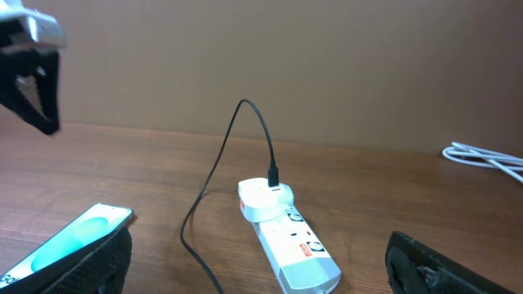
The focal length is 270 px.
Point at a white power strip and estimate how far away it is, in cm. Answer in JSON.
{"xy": [307, 272], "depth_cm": 27.8}
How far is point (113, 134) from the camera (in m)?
0.659
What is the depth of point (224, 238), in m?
0.352
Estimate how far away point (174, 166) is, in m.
0.522
